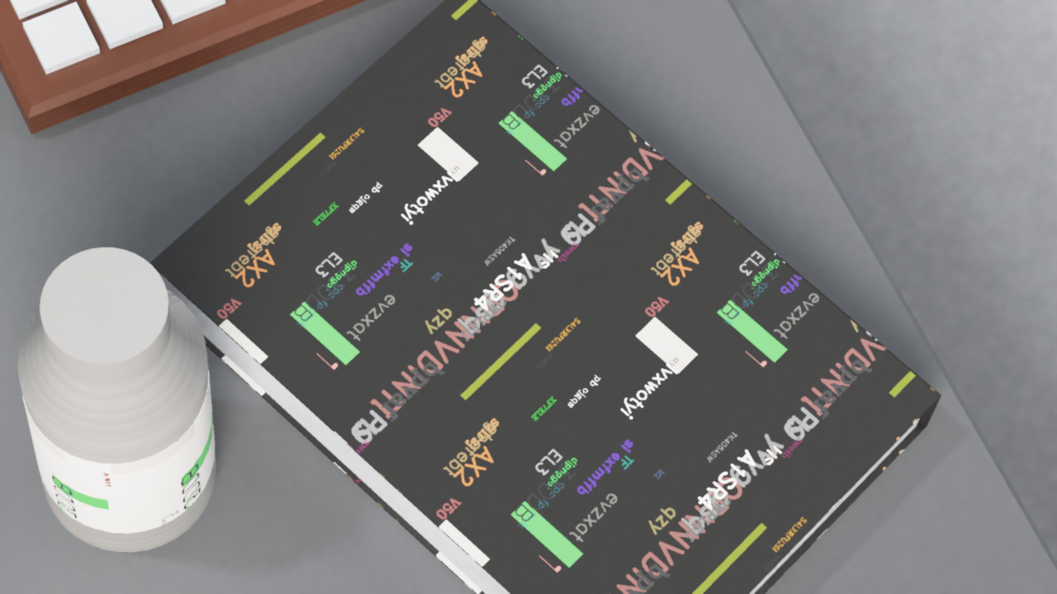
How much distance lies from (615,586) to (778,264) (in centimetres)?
10.3

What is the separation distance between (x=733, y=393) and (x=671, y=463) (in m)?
0.026

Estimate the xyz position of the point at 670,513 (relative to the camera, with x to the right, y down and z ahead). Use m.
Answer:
(0.037, 0.056, 0.819)

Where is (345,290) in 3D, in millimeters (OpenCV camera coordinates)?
(-49, -2, 839)

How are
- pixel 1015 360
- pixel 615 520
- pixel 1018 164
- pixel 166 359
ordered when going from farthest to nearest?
1. pixel 1015 360
2. pixel 1018 164
3. pixel 615 520
4. pixel 166 359

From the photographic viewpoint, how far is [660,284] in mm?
845

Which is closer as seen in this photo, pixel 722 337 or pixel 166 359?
pixel 166 359

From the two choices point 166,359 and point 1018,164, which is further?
point 1018,164

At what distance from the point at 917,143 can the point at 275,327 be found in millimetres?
730

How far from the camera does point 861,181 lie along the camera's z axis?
1606 mm

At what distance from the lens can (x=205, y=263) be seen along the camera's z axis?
840mm

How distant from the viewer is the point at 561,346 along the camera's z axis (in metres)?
0.836

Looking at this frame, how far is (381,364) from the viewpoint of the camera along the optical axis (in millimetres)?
831

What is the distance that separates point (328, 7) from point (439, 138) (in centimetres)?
6.0

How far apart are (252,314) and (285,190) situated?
0.124 feet

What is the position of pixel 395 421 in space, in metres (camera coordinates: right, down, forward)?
(-0.035, 0.033, 0.825)

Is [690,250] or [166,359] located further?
[690,250]

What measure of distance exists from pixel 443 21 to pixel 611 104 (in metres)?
0.055

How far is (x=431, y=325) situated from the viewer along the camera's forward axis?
2.744 ft

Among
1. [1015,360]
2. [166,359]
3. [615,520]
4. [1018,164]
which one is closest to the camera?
[166,359]

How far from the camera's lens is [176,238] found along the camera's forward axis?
2.847 feet

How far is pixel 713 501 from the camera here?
2.694ft

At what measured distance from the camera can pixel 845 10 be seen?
1533mm
